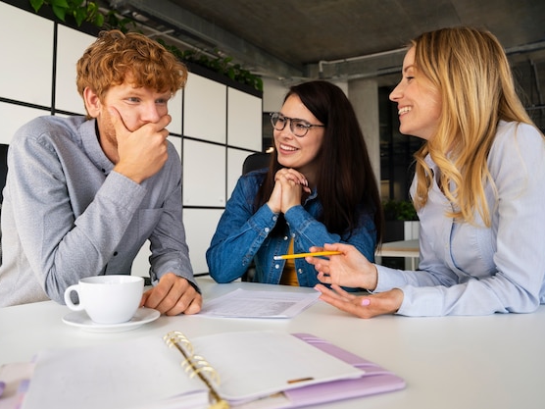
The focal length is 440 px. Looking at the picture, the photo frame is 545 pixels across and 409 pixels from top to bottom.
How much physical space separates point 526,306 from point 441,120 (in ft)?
1.69

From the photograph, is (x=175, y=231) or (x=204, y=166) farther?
(x=204, y=166)

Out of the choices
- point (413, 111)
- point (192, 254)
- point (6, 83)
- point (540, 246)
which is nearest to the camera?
point (540, 246)

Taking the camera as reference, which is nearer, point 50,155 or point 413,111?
point 50,155

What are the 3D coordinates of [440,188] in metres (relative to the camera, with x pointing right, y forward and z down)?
(0.45, 1.17, -0.04)

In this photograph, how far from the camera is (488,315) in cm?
87

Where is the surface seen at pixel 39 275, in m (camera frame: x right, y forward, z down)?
(-0.49, 0.93, 0.15)

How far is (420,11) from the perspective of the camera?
501cm

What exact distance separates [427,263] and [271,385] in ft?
3.01

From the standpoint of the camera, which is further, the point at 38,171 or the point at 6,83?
the point at 6,83

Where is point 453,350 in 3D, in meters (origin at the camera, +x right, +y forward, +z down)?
(0.25, 0.61, 0.21)

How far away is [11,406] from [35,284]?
0.75m

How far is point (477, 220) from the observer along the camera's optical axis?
104 cm

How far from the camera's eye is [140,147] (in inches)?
40.8

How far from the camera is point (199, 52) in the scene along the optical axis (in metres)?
4.55

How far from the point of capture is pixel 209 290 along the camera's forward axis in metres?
1.19

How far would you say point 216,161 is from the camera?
441 centimetres

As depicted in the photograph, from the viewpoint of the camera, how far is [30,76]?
2826 millimetres

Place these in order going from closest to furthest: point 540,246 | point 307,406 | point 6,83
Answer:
point 307,406, point 540,246, point 6,83

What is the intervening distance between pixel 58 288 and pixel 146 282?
1.77 feet

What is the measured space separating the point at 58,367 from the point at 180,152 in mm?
3620

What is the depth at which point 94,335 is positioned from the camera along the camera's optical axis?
701 mm

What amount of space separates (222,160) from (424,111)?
134 inches
